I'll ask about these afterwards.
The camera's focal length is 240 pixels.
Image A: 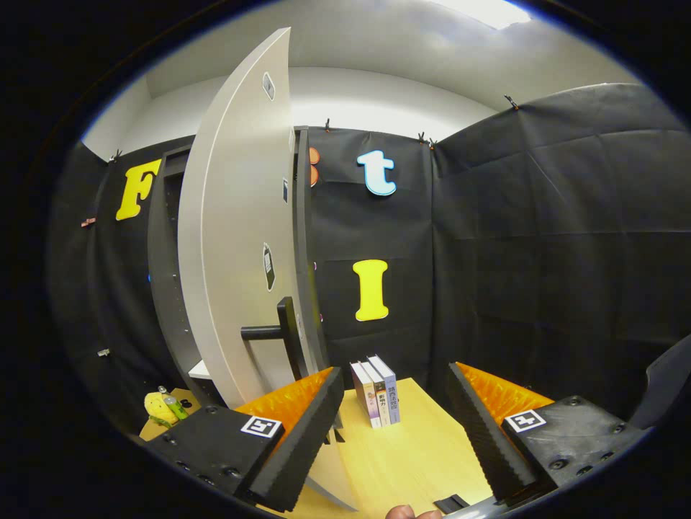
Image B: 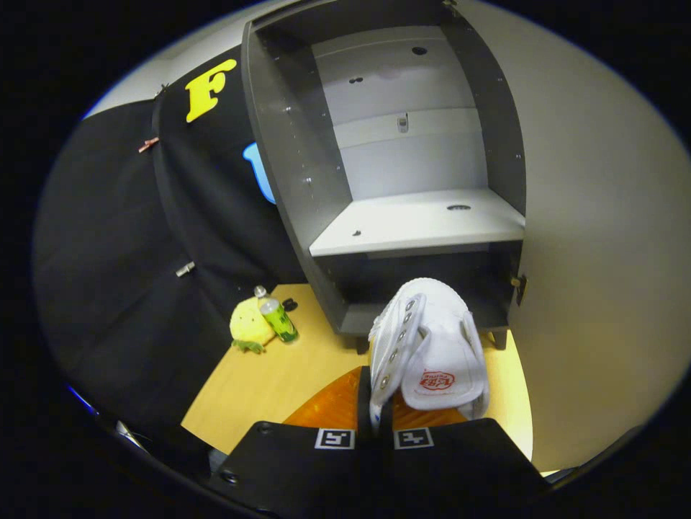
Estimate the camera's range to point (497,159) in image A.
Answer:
31.6 inches
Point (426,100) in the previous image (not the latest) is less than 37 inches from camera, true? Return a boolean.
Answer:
False
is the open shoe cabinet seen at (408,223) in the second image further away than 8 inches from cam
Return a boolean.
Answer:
True
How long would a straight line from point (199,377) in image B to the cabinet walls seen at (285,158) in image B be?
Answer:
41.7 inches
